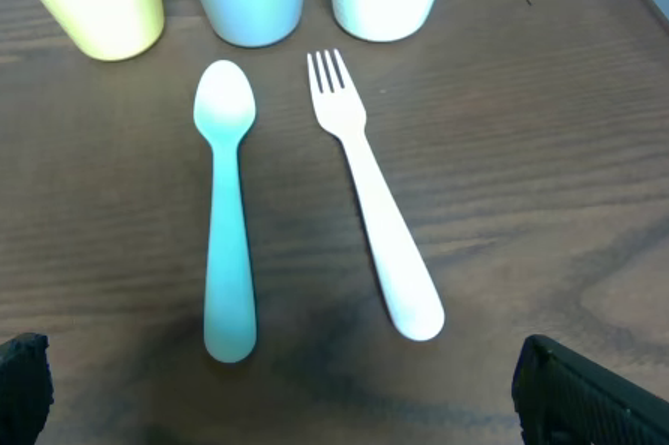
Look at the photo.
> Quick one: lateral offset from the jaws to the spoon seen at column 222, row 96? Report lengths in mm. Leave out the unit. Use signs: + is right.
-28
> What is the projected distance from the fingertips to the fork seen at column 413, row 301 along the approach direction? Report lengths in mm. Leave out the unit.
92
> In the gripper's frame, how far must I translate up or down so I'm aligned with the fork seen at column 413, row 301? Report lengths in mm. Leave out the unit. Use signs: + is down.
60
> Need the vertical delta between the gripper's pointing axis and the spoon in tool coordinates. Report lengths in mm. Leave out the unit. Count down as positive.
-1
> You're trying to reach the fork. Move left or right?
right
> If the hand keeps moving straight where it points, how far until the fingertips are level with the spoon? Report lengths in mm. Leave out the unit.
190
